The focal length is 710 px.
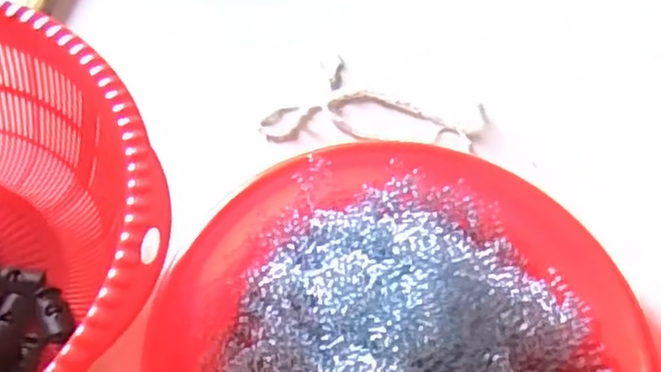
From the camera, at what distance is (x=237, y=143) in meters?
0.405

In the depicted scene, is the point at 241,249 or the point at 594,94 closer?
the point at 241,249

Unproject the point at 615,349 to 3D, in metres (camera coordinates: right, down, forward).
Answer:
(0.136, 0.078, 0.337)

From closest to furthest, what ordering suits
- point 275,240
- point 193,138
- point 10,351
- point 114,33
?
point 10,351 < point 275,240 < point 193,138 < point 114,33

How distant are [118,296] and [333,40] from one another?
24.8 cm

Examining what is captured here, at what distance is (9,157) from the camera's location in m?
0.376

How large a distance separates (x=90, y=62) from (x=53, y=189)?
8.6 cm

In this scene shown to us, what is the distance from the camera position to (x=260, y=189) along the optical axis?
36.1cm

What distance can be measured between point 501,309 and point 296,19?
0.254 metres

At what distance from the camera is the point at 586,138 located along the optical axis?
1.385 feet

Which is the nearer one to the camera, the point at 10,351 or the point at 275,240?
the point at 10,351

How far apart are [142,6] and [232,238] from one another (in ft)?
0.651

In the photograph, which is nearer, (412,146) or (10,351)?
(10,351)

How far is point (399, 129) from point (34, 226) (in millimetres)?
207

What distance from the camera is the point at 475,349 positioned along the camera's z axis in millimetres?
303

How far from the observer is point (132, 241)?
272 millimetres

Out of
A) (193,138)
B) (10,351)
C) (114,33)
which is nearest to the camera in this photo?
(10,351)

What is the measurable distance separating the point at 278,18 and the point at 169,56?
0.082 metres

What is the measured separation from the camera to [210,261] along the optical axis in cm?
35.0

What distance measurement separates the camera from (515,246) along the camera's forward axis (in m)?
0.369

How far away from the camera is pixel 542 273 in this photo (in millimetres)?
363

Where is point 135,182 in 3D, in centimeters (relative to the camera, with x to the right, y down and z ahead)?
(-7.9, -0.1, 28.8)

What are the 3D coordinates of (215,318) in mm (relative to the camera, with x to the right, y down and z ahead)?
(-55, 64, 339)
